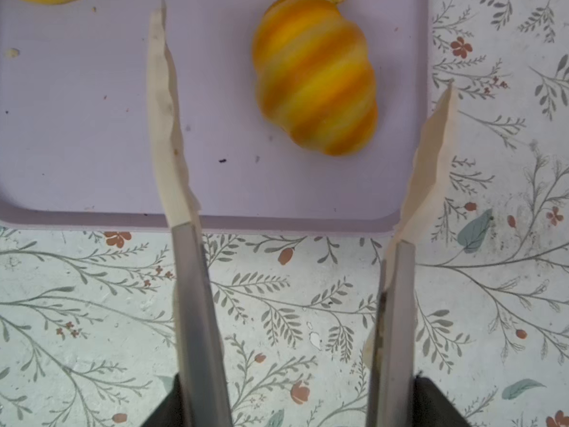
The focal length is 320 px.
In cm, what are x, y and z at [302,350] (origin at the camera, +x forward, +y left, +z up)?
(20.3, -1.2, -8.0)

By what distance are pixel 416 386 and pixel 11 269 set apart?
0.226 meters

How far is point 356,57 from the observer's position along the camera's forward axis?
0.165m

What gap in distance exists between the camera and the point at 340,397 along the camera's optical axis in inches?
7.98

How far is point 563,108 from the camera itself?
21.6 cm

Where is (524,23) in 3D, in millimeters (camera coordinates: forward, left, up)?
(218, -172, 127)

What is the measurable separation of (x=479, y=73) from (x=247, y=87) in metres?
0.160

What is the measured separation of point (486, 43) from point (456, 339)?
19.2cm

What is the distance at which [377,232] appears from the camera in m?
0.195

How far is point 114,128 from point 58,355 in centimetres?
12.9

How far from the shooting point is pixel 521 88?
0.707ft

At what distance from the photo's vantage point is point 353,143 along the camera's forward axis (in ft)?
0.608

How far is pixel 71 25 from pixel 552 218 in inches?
13.14

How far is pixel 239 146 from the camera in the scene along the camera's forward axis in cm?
20.5

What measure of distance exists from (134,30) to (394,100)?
169 millimetres

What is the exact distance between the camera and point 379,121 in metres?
0.208

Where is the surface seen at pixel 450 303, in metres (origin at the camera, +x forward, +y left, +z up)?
(0.207, -0.111, -0.056)

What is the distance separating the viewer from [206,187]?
20.3cm
